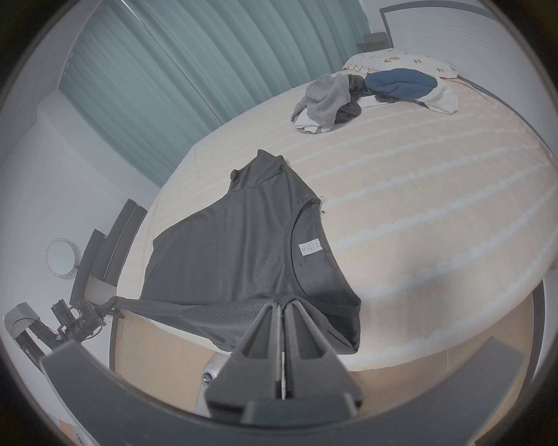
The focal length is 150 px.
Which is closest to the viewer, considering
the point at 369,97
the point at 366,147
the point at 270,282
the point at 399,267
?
the point at 399,267

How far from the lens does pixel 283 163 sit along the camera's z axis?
343 millimetres

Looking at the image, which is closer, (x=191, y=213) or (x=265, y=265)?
(x=265, y=265)

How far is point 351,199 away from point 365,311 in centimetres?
16.9

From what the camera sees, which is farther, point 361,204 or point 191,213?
point 191,213

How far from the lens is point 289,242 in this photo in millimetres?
240

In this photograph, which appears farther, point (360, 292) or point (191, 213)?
point (191, 213)

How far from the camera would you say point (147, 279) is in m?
0.386

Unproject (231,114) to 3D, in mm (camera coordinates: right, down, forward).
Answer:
(-479, -1103, 1290)

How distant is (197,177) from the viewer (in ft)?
2.076

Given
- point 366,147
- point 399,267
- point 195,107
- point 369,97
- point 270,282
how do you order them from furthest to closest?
1. point 195,107
2. point 369,97
3. point 366,147
4. point 270,282
5. point 399,267

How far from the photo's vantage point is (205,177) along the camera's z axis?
0.572 metres

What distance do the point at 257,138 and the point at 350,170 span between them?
0.437 m

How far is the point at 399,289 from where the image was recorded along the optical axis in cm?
14.0

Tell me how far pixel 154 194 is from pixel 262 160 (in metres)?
2.586

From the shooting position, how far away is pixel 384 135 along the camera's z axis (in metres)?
0.270

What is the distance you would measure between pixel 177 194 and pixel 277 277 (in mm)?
696

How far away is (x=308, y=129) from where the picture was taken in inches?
15.27

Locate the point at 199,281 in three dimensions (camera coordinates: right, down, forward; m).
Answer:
(-0.165, 0.123, 0.281)

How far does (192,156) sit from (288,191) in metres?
1.058

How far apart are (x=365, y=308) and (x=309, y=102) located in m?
0.528

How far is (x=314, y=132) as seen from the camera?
0.381 m

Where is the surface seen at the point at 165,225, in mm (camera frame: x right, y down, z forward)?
(-469, 10, 533)
